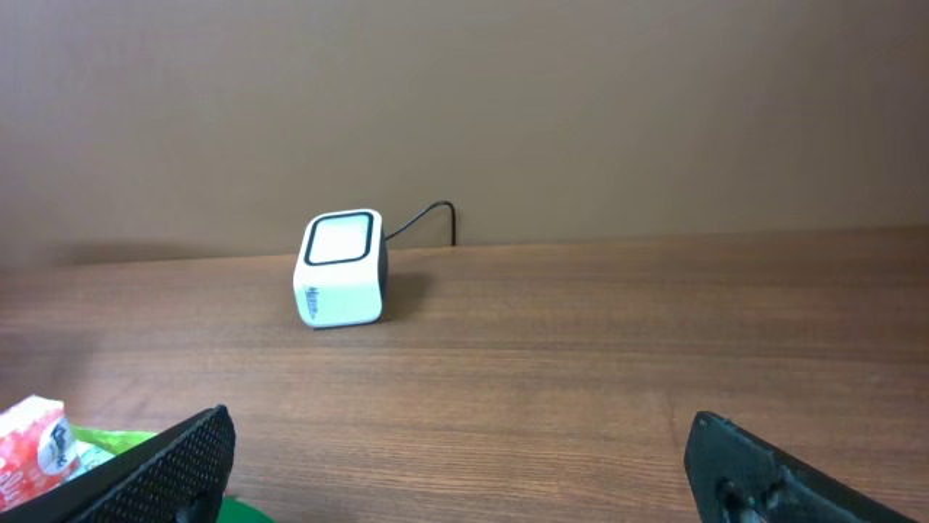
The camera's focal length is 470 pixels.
Packing a shelf left to right in the order shown in the photo, does the green packet near (111, 440) go in before or after the white barcode scanner?
Answer:
before
If this photo were flipped vertically, would the green packet near (111, 440) appear on the right or left side of the gripper?
Answer:
left
Scanning this photo from bottom to top, which of the green packet near (111, 440) or the white barcode scanner do you reach last?
Answer:
the white barcode scanner
